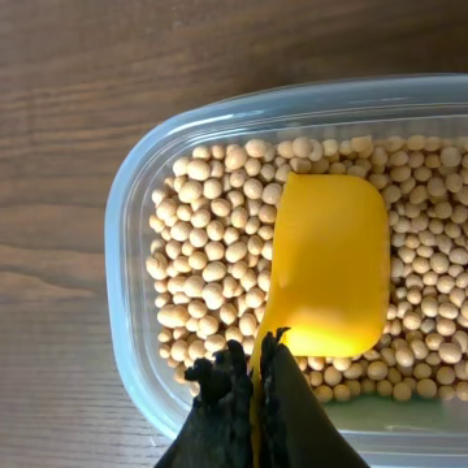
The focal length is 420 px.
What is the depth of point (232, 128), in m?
0.136
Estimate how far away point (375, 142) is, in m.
0.141
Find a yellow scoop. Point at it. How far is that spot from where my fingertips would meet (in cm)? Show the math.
Where the fingertips would meet: at (239, 386), depth ≈ 9.5 cm
Yellow scoop: at (329, 271), depth ≈ 12.4 cm
Ahead = object depth - fingertip depth = 12.4 - 9.5 = 2.9 cm
Right of the fingertips ≈ 2.6 cm
Down from the fingertips ≈ -2.3 cm
Straight-line distance = √(ahead² + right² + down²) = √(2.9² + 2.6² + (-2.3)²) = 4.5 cm
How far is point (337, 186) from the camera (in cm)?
13.3
